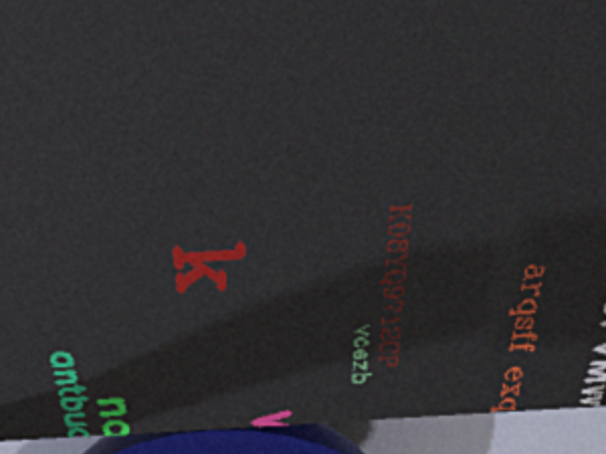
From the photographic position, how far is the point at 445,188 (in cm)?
13.7

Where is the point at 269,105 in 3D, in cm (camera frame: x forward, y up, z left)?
(12.6, 1.7, 0.5)

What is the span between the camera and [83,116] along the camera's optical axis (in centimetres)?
12.4

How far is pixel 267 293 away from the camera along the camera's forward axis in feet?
0.471

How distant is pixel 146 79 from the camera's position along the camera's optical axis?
0.401 ft

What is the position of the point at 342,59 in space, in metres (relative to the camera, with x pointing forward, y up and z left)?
(0.124, 0.023, -0.005)

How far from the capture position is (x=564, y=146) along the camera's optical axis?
13.5 centimetres

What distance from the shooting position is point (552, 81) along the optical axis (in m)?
0.129

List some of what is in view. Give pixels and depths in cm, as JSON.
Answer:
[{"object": "book", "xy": [213, 134], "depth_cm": 12.8}]

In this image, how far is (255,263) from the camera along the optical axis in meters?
0.140

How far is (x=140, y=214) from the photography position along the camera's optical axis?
13.3cm
